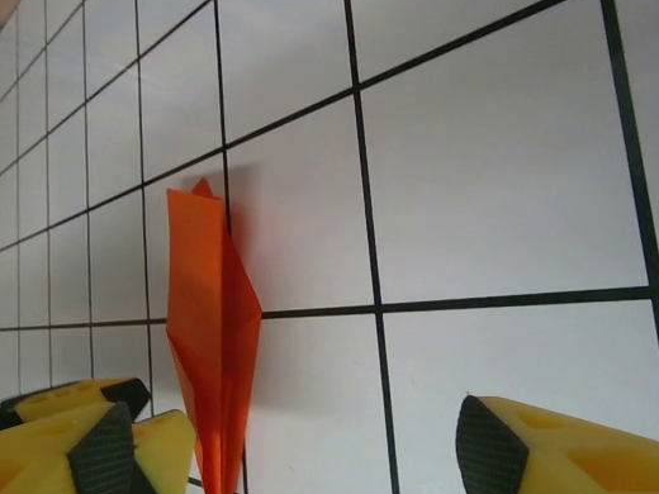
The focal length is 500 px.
By how much, and which way, is the orange paper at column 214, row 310 off to the side of the gripper?
left by 4.1 centimeters
How far does the hand need to go straight ahead to be even with the orange paper?
16.3 centimeters
